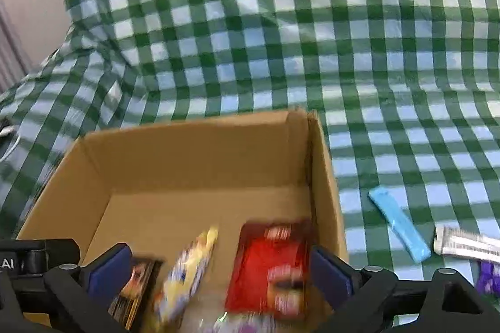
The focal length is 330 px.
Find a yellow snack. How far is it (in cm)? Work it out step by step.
Pixel: (187, 274)
Endpoints: (170, 270), (198, 286)
Apparent size = sqrt((198 - 170)^2 + (286 - 270)^2) = 32 px
Real size: about 3.0 cm
Depth = focal length * real size / apparent size = 330 * 3.0 / 32 = 30.9 cm
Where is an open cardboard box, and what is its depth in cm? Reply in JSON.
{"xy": [180, 150], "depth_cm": 38.5}
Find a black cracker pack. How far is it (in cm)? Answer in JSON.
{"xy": [134, 294], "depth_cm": 30.0}
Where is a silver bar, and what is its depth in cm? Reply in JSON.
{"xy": [492, 250], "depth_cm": 27.2}
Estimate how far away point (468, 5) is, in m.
0.406
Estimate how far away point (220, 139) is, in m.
0.366
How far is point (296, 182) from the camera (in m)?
0.390
